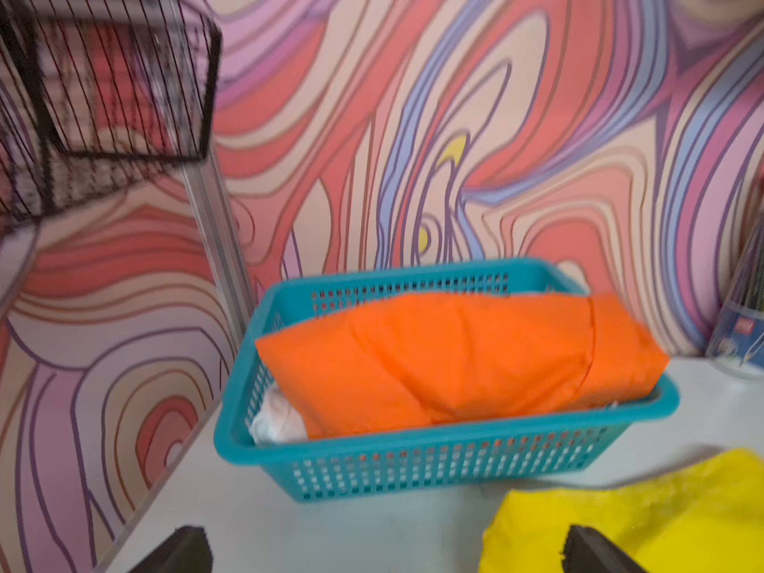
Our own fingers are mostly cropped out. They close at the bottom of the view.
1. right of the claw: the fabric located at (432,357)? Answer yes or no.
yes
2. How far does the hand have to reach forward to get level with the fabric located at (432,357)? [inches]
8.2 in
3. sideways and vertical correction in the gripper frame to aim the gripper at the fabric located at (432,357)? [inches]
right 1.6 in, then down 2.7 in
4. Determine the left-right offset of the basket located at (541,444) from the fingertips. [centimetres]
right 13.0 cm
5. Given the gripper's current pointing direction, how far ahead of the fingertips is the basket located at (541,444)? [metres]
0.176 m
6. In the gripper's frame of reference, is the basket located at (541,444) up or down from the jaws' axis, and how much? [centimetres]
down 12.7 cm
